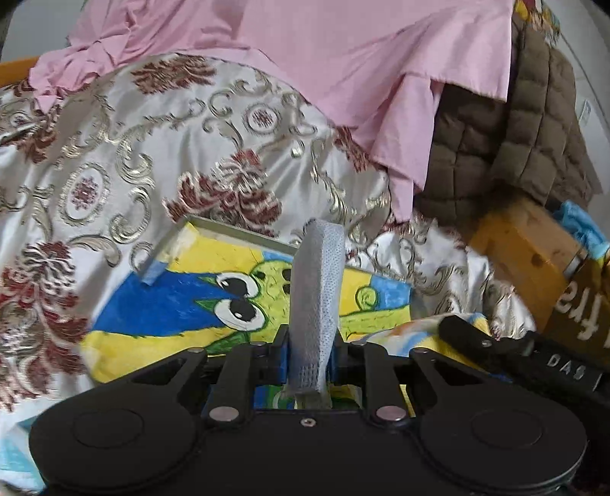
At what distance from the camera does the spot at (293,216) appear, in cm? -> 41.1cm.
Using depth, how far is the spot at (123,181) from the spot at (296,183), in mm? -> 244mm.
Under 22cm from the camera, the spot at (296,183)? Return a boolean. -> False
